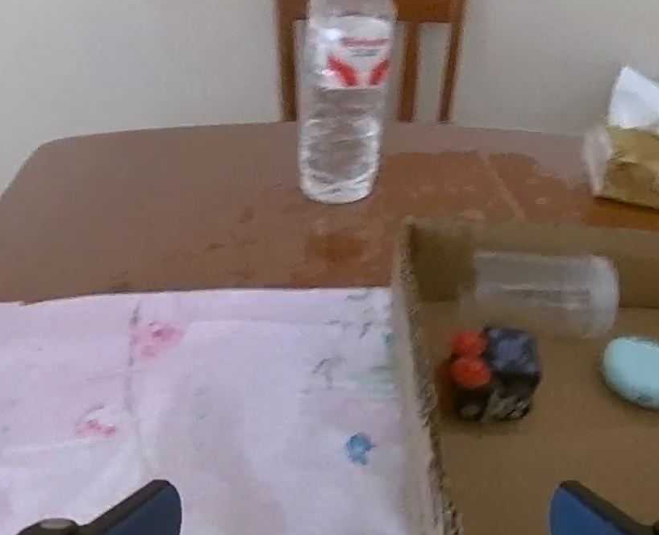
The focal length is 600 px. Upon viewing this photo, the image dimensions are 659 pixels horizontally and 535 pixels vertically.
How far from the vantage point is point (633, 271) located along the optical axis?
373mm

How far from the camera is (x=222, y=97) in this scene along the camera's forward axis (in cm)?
125.6

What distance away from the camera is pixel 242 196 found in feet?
1.68

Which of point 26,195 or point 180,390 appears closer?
point 180,390

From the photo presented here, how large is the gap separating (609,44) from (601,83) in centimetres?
10.2

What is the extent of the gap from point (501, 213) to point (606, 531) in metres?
0.43

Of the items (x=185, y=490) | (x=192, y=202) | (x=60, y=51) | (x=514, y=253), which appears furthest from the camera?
(x=60, y=51)

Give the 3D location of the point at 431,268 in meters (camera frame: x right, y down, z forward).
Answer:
(0.062, 0.000, 0.367)

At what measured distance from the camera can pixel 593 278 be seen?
33.2 centimetres

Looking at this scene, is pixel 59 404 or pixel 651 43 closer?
pixel 59 404

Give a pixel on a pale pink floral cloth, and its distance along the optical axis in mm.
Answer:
(131, 385), 331 mm

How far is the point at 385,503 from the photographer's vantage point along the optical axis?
10.86 inches

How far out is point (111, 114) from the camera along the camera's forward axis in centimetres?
125.2

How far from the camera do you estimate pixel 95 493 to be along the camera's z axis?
0.27 meters

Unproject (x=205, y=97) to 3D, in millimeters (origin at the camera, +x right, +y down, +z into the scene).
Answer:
(-270, -372, 1254)

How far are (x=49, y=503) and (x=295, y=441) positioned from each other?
0.14 meters

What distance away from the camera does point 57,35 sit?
3.694 feet

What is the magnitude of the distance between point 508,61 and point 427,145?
2.582 feet
